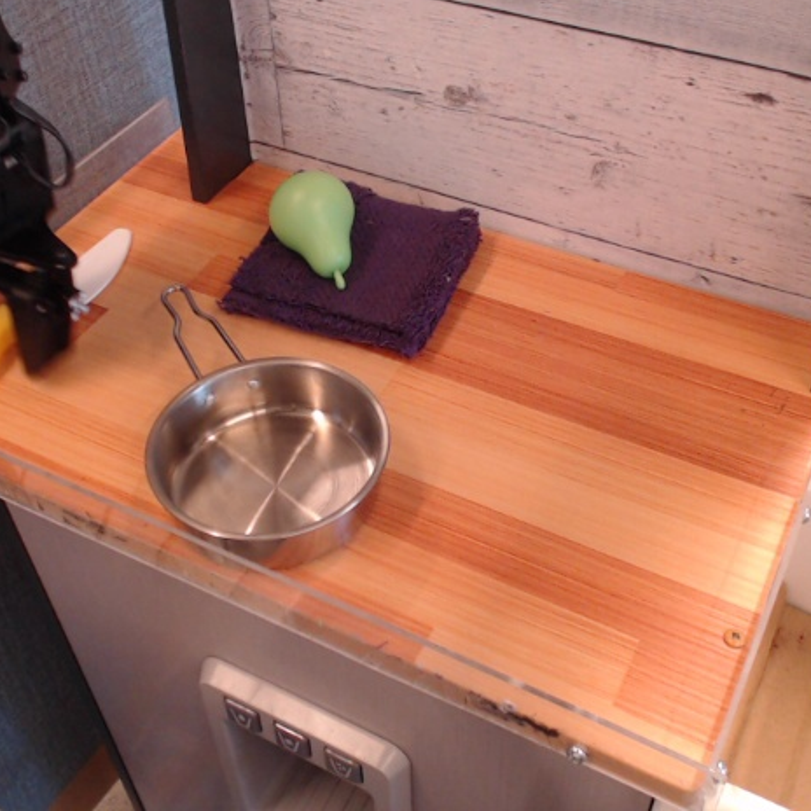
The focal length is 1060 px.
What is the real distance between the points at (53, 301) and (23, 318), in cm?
1.5
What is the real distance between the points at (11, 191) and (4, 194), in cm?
0.4
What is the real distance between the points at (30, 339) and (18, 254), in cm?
4.1
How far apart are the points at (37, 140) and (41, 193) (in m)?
0.025
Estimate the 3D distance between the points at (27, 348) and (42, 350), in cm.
0.7
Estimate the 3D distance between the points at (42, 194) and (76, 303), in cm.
5.4
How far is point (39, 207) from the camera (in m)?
0.479
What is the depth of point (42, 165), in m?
0.472
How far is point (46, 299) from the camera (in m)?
0.465
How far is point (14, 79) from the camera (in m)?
0.442
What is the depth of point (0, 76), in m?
0.423
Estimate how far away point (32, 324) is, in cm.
46.6
